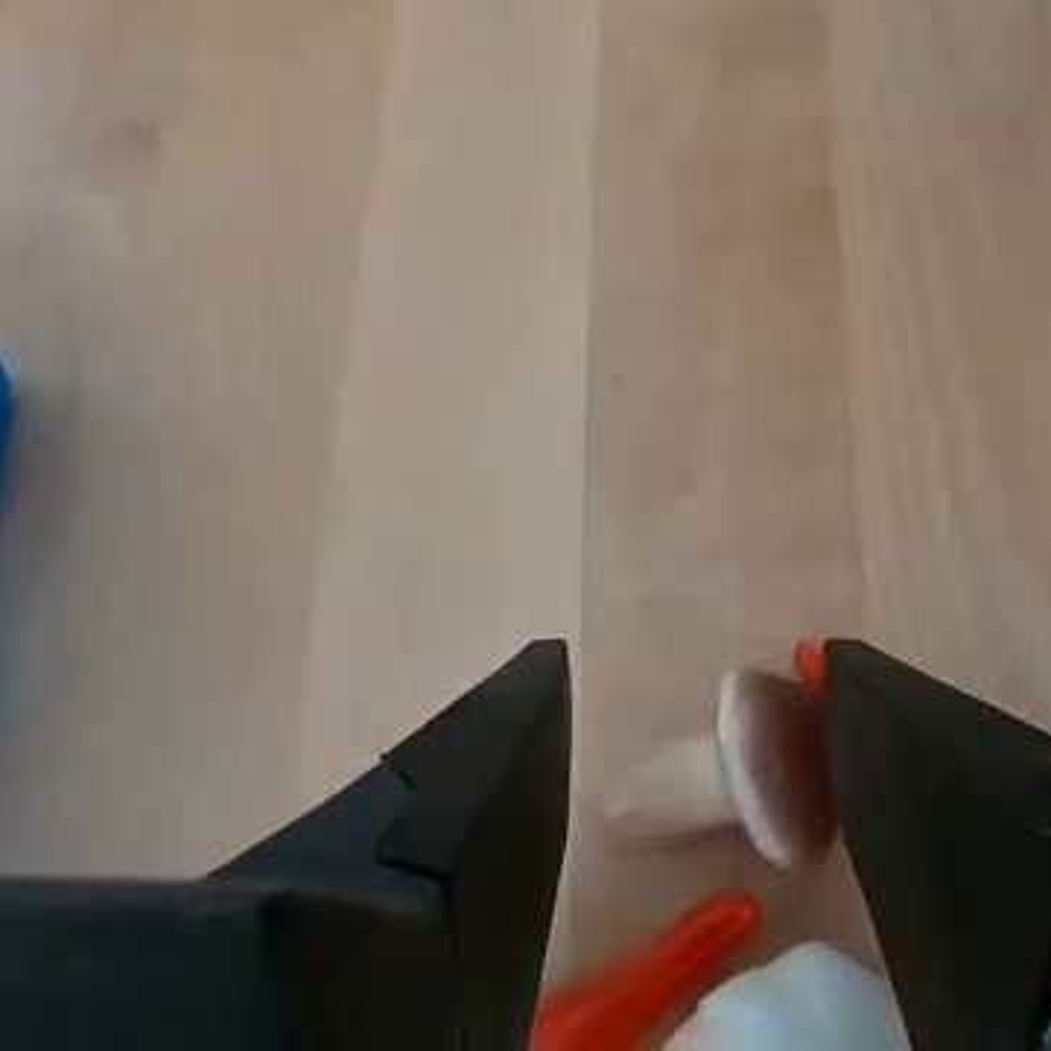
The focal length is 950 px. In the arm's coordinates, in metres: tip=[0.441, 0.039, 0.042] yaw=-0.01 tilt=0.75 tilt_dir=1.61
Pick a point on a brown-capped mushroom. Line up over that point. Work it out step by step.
Brown-capped mushroom: at (737, 766)
Spot straight below the gripper: (692, 750)
Error right in the picture ≈ 0.006 m
Error up in the picture ≈ -0.004 m
Picture right, in the arm's axes = (cos(yaw), sin(yaw)) = (cos(-0.01), sin(-0.01)) = (1.000, -0.010)
Picture up, in the arm's axes = (-sin(yaw), cos(yaw)) = (0.010, 1.000)
Move = error right · picture right + error up · picture up = 0.006 · (1.000, -0.010) + (-0.004) · (0.010, 1.000) = (0.006, -0.004) m
New position = tip + move = (0.441, 0.039) + (0.006, -0.004) = (0.447, 0.035) m
Distance to move = √(0.006² + (-0.004)²) = 0.007 m
Lined up before moving (within 0.02 m)? 0.007 < 0.02, so yes
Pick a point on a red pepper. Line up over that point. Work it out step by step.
Red pepper: at (649, 979)
Spot straight below the gripper: (692, 750)
Error right in the picture ≈ -0.007 m
Error up in the picture ≈ -0.031 m
Picture right, in the arm's axes = (cos(yaw), sin(yaw)) = (cos(-0.01), sin(-0.01)) = (1.000, -0.010)
Picture up, in the arm's axes = (-sin(yaw), cos(yaw)) = (0.010, 1.000)
Move = error right · picture right + error up · picture up = -0.007 · (1.000, -0.010) + (-0.031) · (0.010, 1.000) = (-0.007, -0.031) m
New position = tip + move = (0.441, 0.039) + (-0.007, -0.031) = (0.434, 0.008) m
Distance to move = √((-0.007)² + (-0.031)²) = 0.032 m
Lined up before moving (within 0.02 m)? 0.032 ≥ 0.02, so no
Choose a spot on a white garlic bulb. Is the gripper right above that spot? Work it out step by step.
White garlic bulb: at (807, 1005)
Spot straight below the gripper: (692, 750)
Error right in the picture ≈ 0.013 m
Error up in the picture ≈ -0.034 m
Picture right, in the arm's axes = (cos(yaw), sin(yaw)) = (cos(-0.01), sin(-0.01)) = (1.000, -0.010)
Picture up, in the arm's axes = (-sin(yaw), cos(yaw)) = (0.010, 1.000)
Move = error right · picture right + error up · picture up = 0.013 · (1.000, -0.010) + (-0.034) · (0.010, 1.000) = (0.013, -0.034) m
New position = tip + move = (0.441, 0.039) + (0.013, -0.034) = (0.454, 0.005) m
Distance to move = √(0.013² + (-0.034)²) = 0.036 m
Lined up (within 0.02 m)? 0.036 ≥ 0.02, so no
